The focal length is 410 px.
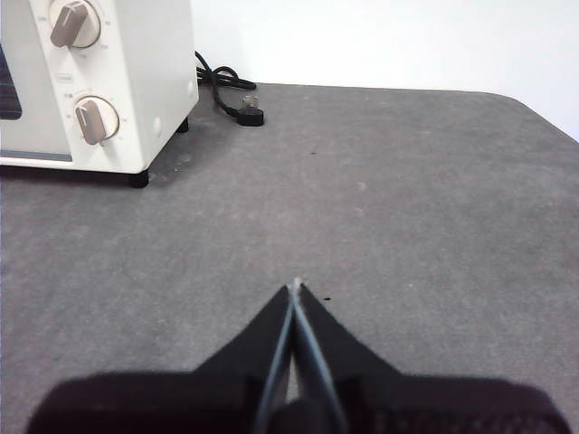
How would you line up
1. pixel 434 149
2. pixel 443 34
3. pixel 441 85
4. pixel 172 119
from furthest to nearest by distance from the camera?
pixel 441 85 → pixel 443 34 → pixel 434 149 → pixel 172 119

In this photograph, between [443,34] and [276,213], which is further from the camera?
[443,34]

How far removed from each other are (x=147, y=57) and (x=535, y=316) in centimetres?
36.9

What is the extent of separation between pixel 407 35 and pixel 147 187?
509 millimetres

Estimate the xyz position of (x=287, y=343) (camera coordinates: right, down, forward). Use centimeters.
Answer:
(-0.3, 3.4, 10.9)

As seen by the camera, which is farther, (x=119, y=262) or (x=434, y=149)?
(x=434, y=149)

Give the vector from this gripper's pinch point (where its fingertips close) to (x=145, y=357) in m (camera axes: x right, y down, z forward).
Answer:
(-0.091, 0.055, 0.121)

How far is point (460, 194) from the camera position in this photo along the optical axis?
0.43m

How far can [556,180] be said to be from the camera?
46.7cm

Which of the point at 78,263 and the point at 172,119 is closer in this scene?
the point at 78,263

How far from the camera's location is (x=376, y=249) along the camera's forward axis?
344 mm

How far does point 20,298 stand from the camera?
275mm

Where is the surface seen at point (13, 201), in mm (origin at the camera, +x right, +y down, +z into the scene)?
(-255, -13, 369)

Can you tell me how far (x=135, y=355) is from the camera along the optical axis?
0.24m

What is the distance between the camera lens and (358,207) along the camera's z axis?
396mm

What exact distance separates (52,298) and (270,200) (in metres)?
0.20

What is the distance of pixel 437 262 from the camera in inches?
13.12

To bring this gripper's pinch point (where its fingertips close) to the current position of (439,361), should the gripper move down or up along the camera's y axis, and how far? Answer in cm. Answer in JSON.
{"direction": "down", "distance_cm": 6.1}

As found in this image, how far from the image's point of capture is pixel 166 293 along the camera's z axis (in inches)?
11.32

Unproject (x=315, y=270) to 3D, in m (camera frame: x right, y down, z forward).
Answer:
(0.014, 0.043, 0.317)

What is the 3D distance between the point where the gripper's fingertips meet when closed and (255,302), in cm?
16.8

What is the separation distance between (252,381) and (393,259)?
11.13 inches

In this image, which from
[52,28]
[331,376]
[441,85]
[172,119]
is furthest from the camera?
[441,85]

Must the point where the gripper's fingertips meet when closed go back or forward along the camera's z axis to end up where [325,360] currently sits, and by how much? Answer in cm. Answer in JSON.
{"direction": "back", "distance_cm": 3.9}

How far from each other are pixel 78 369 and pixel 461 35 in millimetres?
708

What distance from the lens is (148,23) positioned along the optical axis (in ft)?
1.15

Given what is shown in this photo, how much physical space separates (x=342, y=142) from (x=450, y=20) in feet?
1.06
